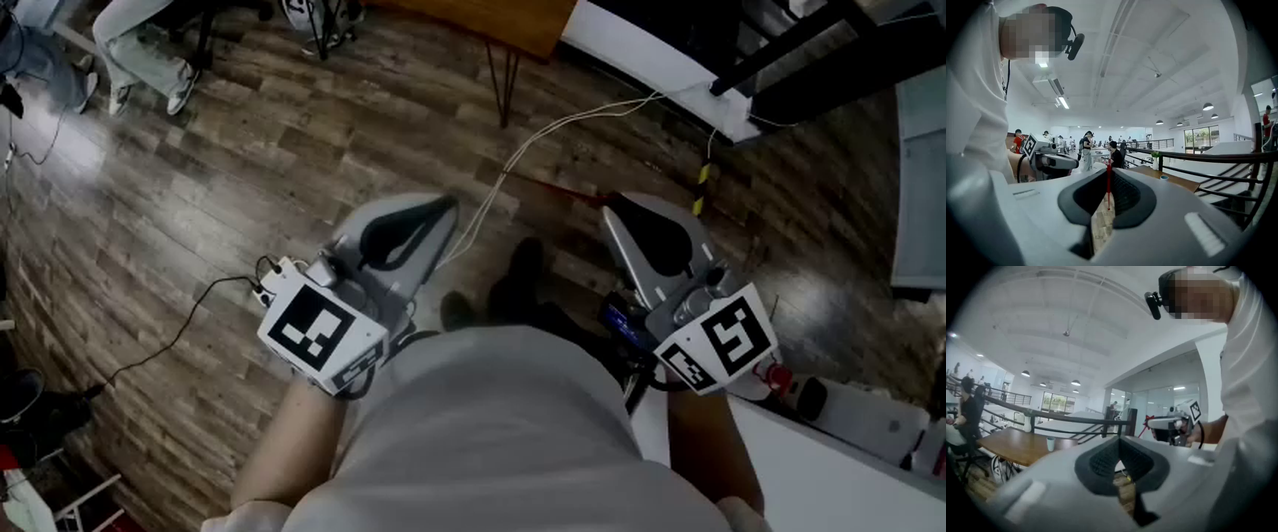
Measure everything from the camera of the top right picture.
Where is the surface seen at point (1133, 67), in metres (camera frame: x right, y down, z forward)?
(0.874, -2.482, 2.475)

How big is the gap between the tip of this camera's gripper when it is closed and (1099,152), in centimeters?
330.0

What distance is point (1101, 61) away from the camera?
204.5 cm

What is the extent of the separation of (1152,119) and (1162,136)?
6.848 ft

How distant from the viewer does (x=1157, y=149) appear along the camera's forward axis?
6833 mm

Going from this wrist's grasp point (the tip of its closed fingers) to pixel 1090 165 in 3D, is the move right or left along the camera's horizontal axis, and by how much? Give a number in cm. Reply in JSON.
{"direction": "left", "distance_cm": 79.0}

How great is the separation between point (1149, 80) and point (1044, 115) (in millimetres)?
6891

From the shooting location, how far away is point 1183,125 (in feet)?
19.948

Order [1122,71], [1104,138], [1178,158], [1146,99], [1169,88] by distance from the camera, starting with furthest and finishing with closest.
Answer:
1. [1104,138]
2. [1146,99]
3. [1169,88]
4. [1122,71]
5. [1178,158]

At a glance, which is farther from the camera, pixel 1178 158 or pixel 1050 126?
pixel 1050 126

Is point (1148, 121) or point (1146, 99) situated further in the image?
point (1148, 121)

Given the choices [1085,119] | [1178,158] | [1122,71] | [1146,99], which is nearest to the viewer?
[1178,158]

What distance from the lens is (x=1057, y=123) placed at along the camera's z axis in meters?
5.227

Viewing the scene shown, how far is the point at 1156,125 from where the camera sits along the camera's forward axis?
678.4 cm

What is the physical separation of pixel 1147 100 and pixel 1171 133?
5.049m

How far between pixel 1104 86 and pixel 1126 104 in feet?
8.334

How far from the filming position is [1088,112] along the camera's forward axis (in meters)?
5.630

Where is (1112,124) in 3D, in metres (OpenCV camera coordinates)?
(0.101, -0.501, 6.035)

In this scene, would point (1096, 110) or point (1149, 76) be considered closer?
point (1149, 76)

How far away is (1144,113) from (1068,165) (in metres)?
7.215

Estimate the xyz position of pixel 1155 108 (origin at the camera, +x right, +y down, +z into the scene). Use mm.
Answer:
(3797, -1952, 5962)

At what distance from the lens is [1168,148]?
689.4 cm

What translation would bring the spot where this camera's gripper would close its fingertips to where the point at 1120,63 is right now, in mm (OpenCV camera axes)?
(358, -2524, 2217)

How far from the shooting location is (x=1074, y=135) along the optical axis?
6153 mm

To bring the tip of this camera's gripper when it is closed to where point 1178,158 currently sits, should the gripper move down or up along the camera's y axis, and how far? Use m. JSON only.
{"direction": "down", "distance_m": 0.346}

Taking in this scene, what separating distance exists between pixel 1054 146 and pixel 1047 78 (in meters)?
2.865

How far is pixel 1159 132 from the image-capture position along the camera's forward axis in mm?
6886
